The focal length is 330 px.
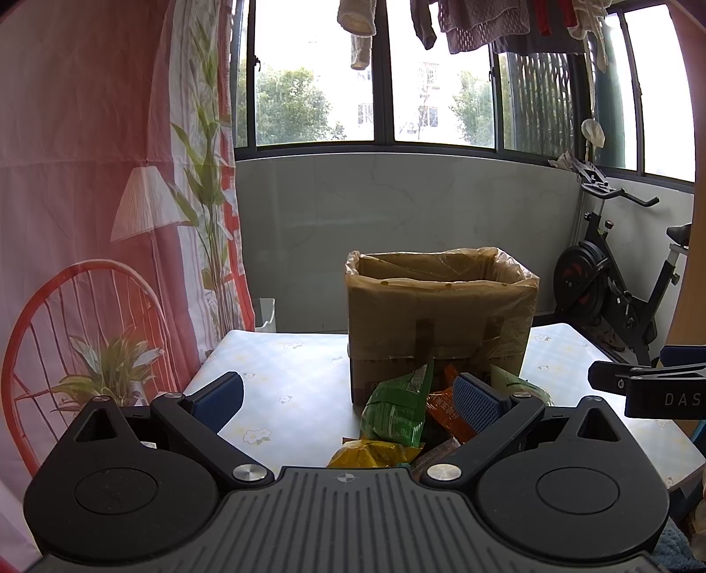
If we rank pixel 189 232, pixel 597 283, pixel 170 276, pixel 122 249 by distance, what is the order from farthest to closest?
pixel 597 283 > pixel 189 232 > pixel 170 276 > pixel 122 249

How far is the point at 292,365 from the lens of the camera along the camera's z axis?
26.51 inches

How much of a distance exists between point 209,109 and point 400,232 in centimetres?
124.2

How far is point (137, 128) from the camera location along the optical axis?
0.438 metres

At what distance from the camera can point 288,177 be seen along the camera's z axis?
1.598m

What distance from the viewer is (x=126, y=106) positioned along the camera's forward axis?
1.293ft

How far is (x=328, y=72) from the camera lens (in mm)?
1526

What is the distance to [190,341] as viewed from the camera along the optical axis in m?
0.691

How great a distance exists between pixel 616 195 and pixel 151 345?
1.797 meters

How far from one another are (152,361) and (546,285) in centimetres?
225.4

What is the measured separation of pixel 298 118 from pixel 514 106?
141.4cm

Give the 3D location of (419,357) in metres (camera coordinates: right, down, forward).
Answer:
(0.114, 0.092, 0.500)

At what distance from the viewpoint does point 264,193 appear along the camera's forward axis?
1.612m

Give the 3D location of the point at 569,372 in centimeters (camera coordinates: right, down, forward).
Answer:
(47.3, 15.8, 57.1)

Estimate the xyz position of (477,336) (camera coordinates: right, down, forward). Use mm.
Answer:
(203, 61, 483)

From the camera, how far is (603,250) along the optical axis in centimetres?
139.1

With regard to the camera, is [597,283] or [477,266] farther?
[597,283]

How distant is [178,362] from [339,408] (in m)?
0.359

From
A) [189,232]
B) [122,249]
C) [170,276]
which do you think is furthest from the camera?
[189,232]

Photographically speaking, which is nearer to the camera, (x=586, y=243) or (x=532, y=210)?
(x=586, y=243)

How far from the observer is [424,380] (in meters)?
0.422

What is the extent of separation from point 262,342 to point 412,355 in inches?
16.04

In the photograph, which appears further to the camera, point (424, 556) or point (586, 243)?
point (586, 243)
